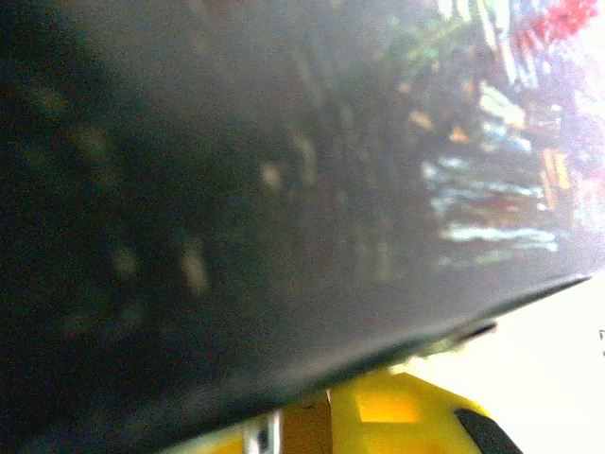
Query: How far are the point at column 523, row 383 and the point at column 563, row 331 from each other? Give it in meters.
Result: Straight line: 0.116 metres.
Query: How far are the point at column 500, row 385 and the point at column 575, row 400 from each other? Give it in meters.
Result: Straight line: 0.156 metres.
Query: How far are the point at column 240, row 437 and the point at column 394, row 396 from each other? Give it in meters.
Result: Straight line: 0.029 metres.
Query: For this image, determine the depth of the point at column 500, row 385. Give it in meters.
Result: 0.229 metres or so.
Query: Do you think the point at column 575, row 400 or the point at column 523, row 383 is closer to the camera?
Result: The point at column 523, row 383.
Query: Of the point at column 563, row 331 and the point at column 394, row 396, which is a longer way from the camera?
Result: Farther: the point at column 563, row 331
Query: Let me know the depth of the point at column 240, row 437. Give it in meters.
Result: Looks like 0.060 metres.
